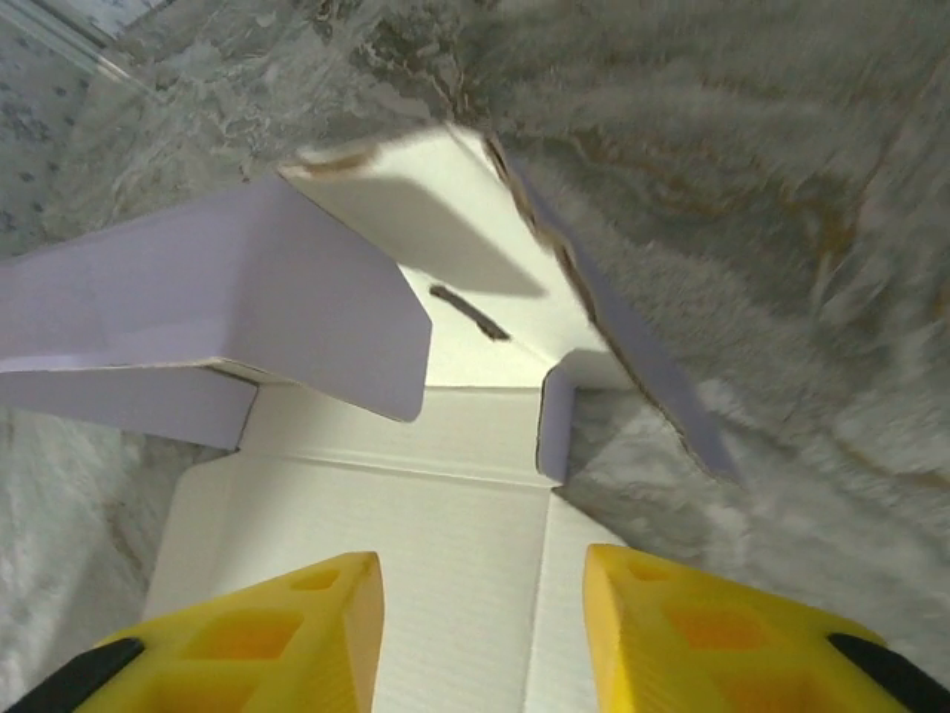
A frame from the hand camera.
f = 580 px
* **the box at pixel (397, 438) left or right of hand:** Left.
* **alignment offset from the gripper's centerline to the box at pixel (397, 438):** 3.6 cm to the left, then 7.1 cm down.
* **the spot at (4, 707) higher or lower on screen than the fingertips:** Lower.
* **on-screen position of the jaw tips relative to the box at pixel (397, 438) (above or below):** Below.
